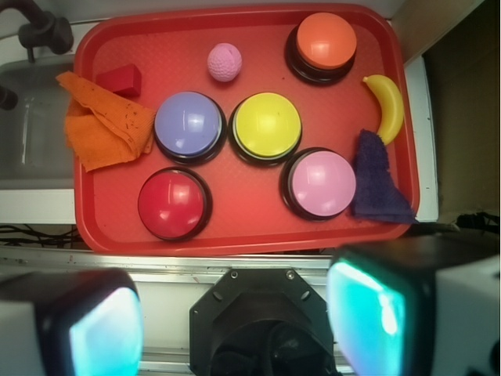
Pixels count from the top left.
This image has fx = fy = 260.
### How much jaw opening does the red block require? Answer in centimeters.
3.5 cm.

